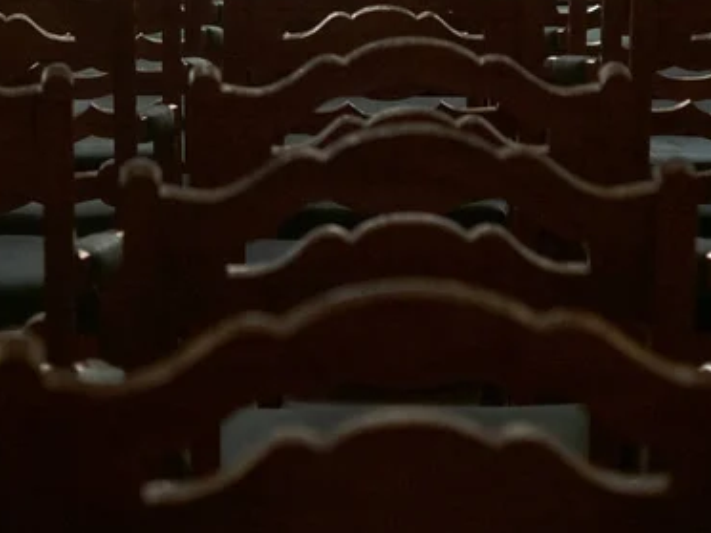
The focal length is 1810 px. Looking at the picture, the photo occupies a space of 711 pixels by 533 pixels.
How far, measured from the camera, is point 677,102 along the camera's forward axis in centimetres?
418

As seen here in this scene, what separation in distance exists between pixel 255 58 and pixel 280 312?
1.54m

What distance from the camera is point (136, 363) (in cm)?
172

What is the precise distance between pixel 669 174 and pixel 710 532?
0.45 metres

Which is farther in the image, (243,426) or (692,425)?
(243,426)

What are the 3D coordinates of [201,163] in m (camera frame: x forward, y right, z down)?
(2.34, -0.20, -0.13)

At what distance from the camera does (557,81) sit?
3273 mm

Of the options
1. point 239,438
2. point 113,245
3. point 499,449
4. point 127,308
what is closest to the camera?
point 499,449

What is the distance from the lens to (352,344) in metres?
1.31

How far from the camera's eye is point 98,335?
2.96 meters

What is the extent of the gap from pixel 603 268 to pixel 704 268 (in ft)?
3.95

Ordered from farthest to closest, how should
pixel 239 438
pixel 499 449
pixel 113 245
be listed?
1. pixel 113 245
2. pixel 239 438
3. pixel 499 449

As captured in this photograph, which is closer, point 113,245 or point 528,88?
point 528,88

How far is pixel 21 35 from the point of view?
311 cm

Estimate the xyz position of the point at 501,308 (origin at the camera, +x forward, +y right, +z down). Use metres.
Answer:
(1.31, 0.11, 0.03)

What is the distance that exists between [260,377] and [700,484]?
32cm

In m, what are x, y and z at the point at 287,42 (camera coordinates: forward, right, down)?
(3.12, -0.12, -0.39)

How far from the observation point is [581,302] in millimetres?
1724

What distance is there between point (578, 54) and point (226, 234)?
2.63 metres

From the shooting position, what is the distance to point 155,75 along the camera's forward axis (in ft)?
12.8

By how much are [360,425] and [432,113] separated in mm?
990

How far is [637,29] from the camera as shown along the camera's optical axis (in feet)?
10.9

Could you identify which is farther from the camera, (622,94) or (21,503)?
(622,94)
